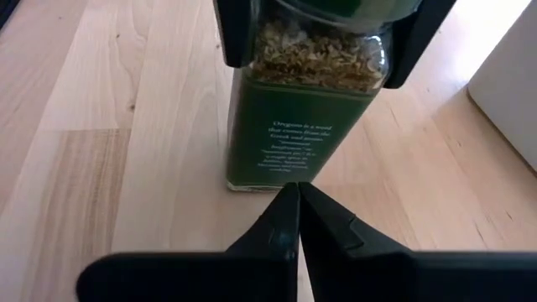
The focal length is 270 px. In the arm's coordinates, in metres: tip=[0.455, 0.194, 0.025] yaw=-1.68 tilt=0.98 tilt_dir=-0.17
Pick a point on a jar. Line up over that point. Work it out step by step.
Jar: pixel (277, 181)
Going straight down, the gripper lands at: (283, 224)
Gap right in the picture ≈ -0.005 m
Gap up in the picture ≈ 0.010 m
Picture right, in the arm's axes = (cos(yaw), sin(yaw)) = (cos(-1.68), sin(-1.68)) = (-0.109, -0.994)
Picture up, in the arm's axes = (-sin(yaw), cos(yaw)) = (0.994, -0.109)
Move = gap right · picture right + gap up · picture up = -0.005 · (-0.109, -0.994) + 0.010 · (0.994, -0.109) = (0.010, 0.004) m
Goal = tip + move = (0.455, 0.194) + (0.010, 0.004) = (0.465, 0.198) m
Distance to move = √(0.010² + 0.004²) = 0.011 m
Lined up already (within 0.02 m)? 0.011 < 0.02, so yes
